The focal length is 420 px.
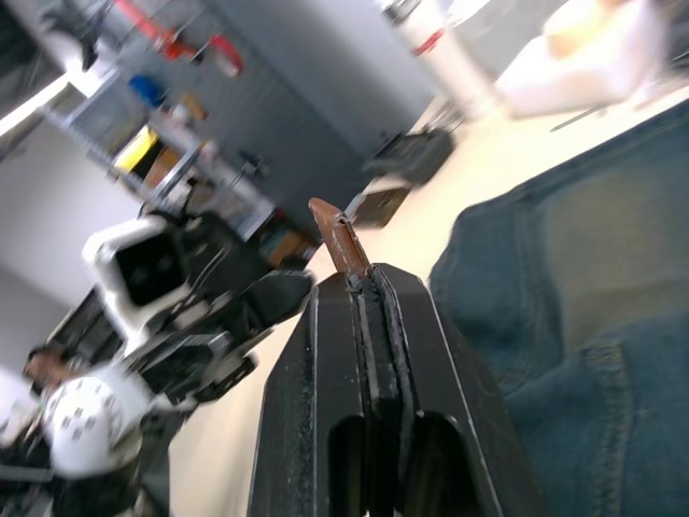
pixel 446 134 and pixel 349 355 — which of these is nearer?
pixel 349 355

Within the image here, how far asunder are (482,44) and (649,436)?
1.908ft

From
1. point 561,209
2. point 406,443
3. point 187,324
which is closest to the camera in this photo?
point 406,443

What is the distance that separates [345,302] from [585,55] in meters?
0.493

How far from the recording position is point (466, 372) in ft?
0.204

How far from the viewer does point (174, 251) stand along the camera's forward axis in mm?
245

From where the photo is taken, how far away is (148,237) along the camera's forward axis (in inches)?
9.46

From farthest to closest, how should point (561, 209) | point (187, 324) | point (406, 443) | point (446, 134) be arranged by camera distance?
point (446, 134) > point (561, 209) > point (187, 324) > point (406, 443)

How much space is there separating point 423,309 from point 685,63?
42.2 cm

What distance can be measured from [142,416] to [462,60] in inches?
23.18

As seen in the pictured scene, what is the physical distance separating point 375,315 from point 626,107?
40.6cm

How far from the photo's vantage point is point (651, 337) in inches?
8.38

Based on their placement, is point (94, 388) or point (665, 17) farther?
point (665, 17)

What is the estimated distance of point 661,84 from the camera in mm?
350

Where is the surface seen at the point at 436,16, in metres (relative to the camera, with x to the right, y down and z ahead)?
(0.126, -0.319, 0.561)

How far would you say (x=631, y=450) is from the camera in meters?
0.187

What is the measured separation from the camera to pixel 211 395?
0.273 metres

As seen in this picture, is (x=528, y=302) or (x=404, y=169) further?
(x=404, y=169)

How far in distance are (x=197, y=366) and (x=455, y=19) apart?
58.8 centimetres

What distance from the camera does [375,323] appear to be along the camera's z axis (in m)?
0.071

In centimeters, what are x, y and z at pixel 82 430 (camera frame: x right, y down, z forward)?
(-16.7, 11.3, 26.7)

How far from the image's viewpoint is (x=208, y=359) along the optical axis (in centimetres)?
23.6

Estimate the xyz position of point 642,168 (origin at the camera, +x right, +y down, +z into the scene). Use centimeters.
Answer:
(21.8, -6.2, 30.1)
